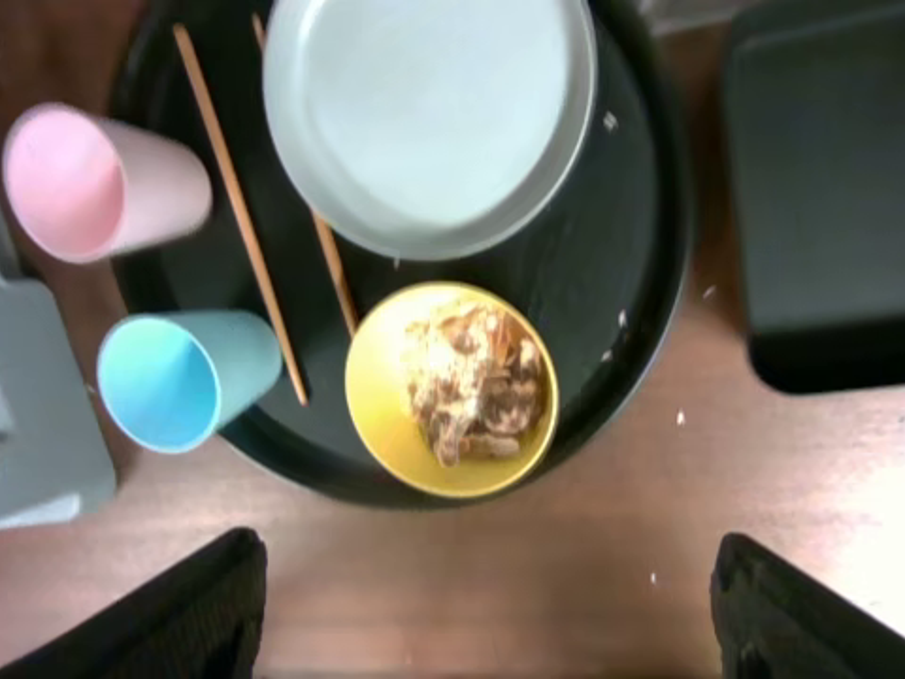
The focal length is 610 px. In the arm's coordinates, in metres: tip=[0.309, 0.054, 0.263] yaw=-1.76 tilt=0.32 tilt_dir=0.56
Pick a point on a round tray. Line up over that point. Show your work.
Round tray: pixel (589, 270)
Where the gripper would land: (589, 310)
Error right in the picture ≈ 0.000 m
Error up in the picture ≈ 0.023 m
Picture right, in the arm's axes = (cos(yaw), sin(yaw)) = (cos(-1.76), sin(-1.76)) = (-0.188, -0.982)
Picture up, in the arm's axes = (-sin(yaw), cos(yaw)) = (0.982, -0.188)
Move = error right · picture right + error up · picture up = 0.000 · (-0.188, -0.982) + 0.023 · (0.982, -0.188) = (0.023, -0.004) m
Goal = tip + move = (0.309, 0.054) + (0.023, -0.004) = (0.332, 0.050) m
Length of the move = √(0.023² + (-0.004)²) = 0.023 m
Lined up to begin with (within 0.02 m)? 0.023 ≥ 0.02, so no
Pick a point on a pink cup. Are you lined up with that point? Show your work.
Pink cup: pixel (106, 185)
Where the gripper would land: (589, 310)
Error right in the picture ≈ -0.280 m
Error up in the picture ≈ 0.070 m
Picture right, in the arm's axes = (cos(yaw), sin(yaw)) = (cos(-1.76), sin(-1.76)) = (-0.188, -0.982)
Picture up, in the arm's axes = (-sin(yaw), cos(yaw)) = (0.982, -0.188)
Move = error right · picture right + error up · picture up = -0.280 · (-0.188, -0.982) + 0.070 · (0.982, -0.188) = (0.121, 0.262) m
Goal = tip + move = (0.309, 0.054) + (0.121, 0.262) = (0.430, 0.316) m
Length of the move = √(0.121² + 0.262²) = 0.289 m
Lined up (within 0.02 m)? 0.289 ≥ 0.02, so no
